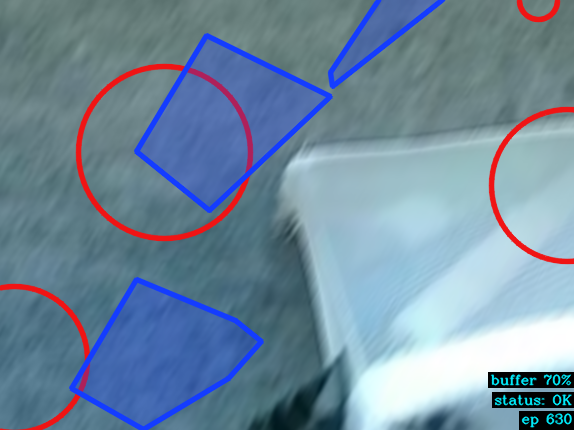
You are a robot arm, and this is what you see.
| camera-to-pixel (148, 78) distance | 35.5 cm |
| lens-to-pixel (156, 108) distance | 34.7 cm |
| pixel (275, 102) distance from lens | 34.2 cm |
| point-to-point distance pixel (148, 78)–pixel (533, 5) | 15.2 cm |
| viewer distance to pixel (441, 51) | 34.4 cm |
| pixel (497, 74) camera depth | 33.5 cm |
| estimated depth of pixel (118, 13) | 37.4 cm |
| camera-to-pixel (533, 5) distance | 35.0 cm |
